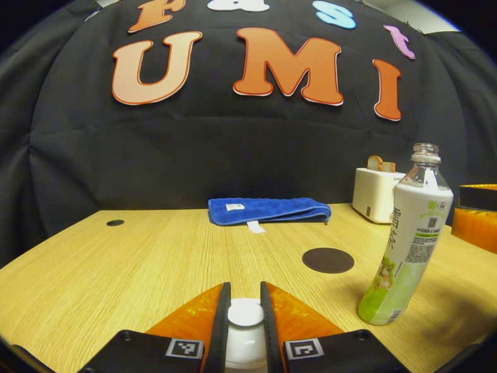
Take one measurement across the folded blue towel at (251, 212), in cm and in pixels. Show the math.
Physical span ≈ 32.8 cm
Edges: (208, 212), (331, 212)
Span in the image = 331 - 208 = 123 px
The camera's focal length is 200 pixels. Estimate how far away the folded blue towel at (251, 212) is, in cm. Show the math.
Distance from the camera = focal length · physical span / span in the image = 200 · 32.8 / 123 = 53.3 cm
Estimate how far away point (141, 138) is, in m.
0.514
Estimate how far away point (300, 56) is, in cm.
42.6
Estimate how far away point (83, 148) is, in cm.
48.0
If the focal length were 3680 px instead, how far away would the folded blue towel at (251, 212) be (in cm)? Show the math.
Distance from the camera = focal length · physical span / span in the image = 3680 · 32.8 / 123 = 981.3 cm
